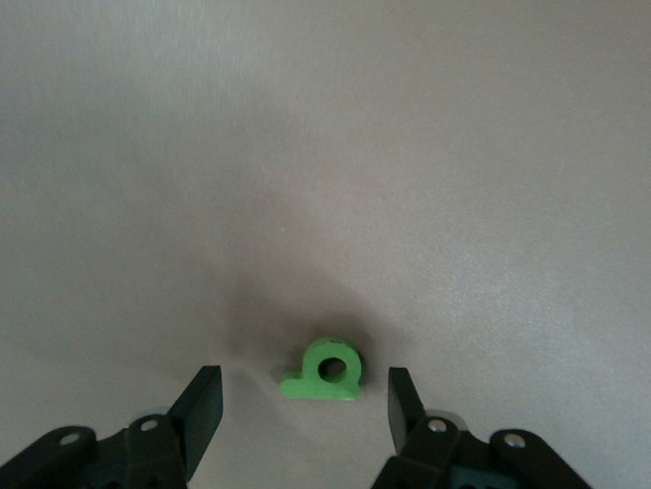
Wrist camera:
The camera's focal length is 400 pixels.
<question>The spot at pixel <300, 75> is how far from the camera?</question>
<answer>15.2cm</answer>
<question>Can you tell if the spot at pixel <300, 309> is more than 11cm away from the camera? Yes or no?</question>
<answer>yes</answer>
<question>I need to know which is nearer the camera, the spot at pixel <34, 458> or the spot at pixel <571, 280>.</question>
<answer>the spot at pixel <34, 458></answer>
<question>depth of the small green letter at <326, 371></question>
<answer>16.2cm</answer>
